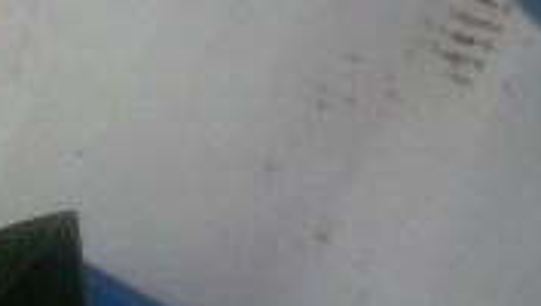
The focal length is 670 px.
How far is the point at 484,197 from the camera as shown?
1.189ft

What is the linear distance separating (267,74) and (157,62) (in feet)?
0.222

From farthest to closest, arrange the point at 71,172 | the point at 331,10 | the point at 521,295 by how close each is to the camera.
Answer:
the point at 71,172, the point at 331,10, the point at 521,295

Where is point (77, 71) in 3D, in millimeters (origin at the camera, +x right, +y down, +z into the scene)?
(-116, -48, 416)

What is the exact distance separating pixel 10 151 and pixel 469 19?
0.287 metres

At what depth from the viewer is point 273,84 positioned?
38.9 cm

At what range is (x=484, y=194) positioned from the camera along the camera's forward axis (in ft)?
1.189

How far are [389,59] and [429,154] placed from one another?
0.058 meters

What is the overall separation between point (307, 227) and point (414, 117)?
0.088 meters

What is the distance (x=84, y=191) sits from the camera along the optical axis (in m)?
0.412

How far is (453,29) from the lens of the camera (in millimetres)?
369

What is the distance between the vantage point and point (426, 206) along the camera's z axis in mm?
369

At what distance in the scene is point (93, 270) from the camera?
0.403 meters

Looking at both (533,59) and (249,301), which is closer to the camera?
(533,59)

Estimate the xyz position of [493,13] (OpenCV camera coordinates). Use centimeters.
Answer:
(12.4, -7.7, 36.5)

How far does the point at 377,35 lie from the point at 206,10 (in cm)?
10.2

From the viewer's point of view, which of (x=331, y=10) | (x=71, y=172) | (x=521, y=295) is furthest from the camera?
(x=71, y=172)

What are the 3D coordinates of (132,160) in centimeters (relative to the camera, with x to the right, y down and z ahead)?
(-8.2, 0.5, 40.6)

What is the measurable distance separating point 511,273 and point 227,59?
0.667 feet

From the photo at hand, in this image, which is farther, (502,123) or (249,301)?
(249,301)

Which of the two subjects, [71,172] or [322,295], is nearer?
[322,295]

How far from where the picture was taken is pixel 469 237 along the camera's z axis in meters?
0.363

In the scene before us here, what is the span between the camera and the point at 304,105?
1.264 ft
